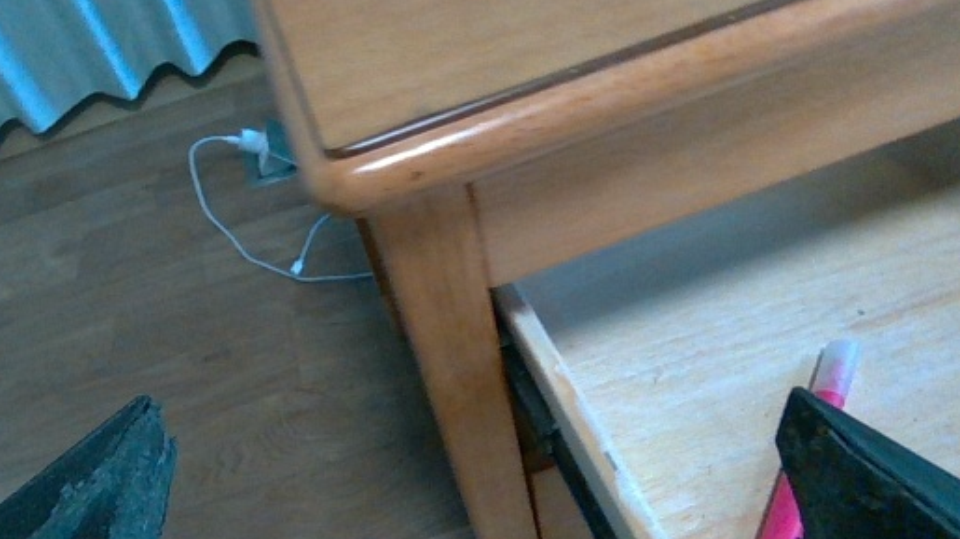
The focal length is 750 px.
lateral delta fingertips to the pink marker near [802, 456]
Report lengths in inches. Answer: 1.7 inches to the right
